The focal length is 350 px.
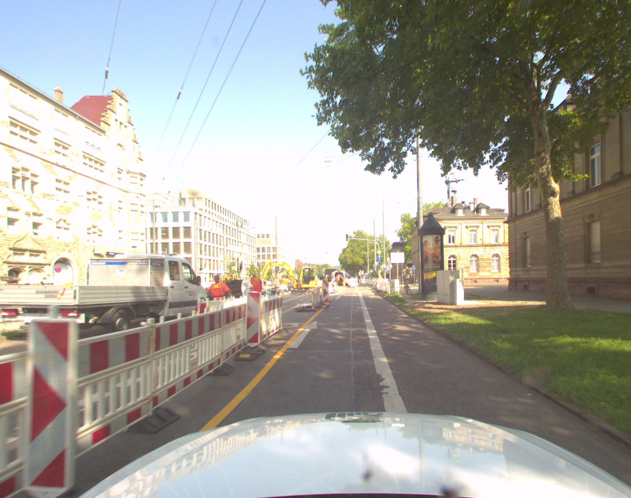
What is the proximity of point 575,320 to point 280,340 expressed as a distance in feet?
25.8

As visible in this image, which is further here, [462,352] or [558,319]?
[558,319]

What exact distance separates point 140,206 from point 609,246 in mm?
49415

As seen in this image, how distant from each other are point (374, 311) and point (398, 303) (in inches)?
130

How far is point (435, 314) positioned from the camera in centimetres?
1234

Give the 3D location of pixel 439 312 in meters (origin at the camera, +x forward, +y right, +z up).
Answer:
(13.56, 4.99, -2.51)

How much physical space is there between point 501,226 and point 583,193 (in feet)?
125

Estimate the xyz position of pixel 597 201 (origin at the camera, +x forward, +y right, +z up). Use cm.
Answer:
(1669, 1412, 238)

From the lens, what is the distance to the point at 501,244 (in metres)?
52.3

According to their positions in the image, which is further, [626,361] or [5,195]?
[5,195]

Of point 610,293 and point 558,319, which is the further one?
point 610,293

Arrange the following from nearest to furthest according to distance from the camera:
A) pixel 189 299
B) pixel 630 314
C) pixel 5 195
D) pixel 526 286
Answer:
1. pixel 630 314
2. pixel 189 299
3. pixel 526 286
4. pixel 5 195

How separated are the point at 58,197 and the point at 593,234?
144 ft

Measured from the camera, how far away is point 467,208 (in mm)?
56417

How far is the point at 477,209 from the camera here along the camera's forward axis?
54.2 metres

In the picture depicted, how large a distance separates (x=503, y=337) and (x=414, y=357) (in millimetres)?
2472

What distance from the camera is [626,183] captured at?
48.5 feet

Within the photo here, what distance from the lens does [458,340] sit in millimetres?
7873

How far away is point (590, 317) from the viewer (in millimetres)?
8945

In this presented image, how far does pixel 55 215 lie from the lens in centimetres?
3638

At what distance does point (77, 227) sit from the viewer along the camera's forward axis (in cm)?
3909

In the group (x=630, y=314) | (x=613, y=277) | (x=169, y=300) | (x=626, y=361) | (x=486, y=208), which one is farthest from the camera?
(x=486, y=208)

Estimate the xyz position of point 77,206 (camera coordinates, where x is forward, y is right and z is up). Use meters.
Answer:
(39.28, -23.95, 4.11)
